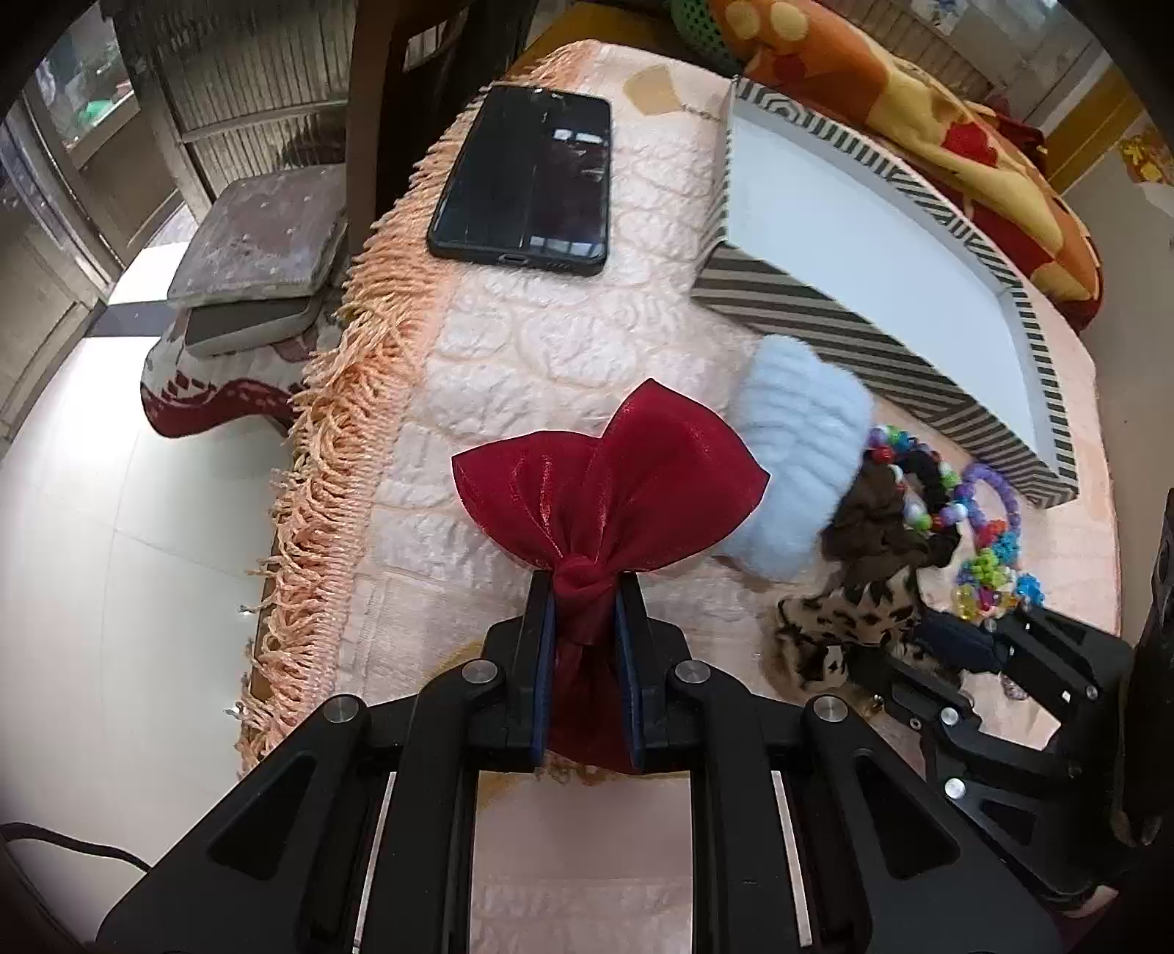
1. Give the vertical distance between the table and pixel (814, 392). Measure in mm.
approximately 37 millimeters
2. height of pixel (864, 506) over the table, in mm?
approximately 16 millimeters
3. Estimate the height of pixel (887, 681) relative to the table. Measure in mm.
approximately 27 millimeters
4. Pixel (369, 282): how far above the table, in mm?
approximately 0 millimeters
